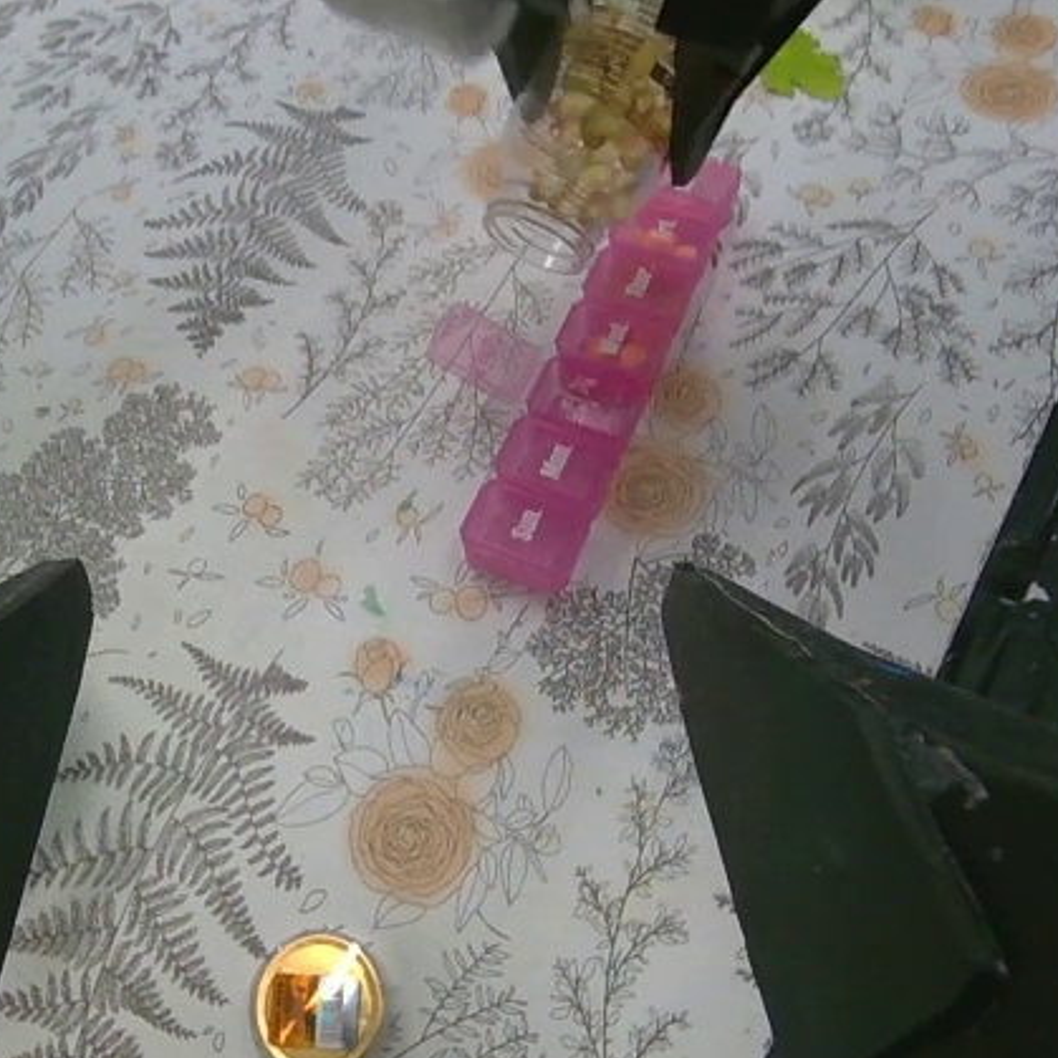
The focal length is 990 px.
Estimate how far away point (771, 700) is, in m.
0.110
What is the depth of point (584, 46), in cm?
29.1
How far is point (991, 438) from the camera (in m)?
0.348
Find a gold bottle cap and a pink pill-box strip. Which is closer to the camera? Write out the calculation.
Gold bottle cap: at (319, 996), depth ≈ 27.6 cm
Pink pill-box strip: at (534, 516), depth ≈ 33.4 cm
Comparison: 27.6 < 33.4
Answer: gold bottle cap
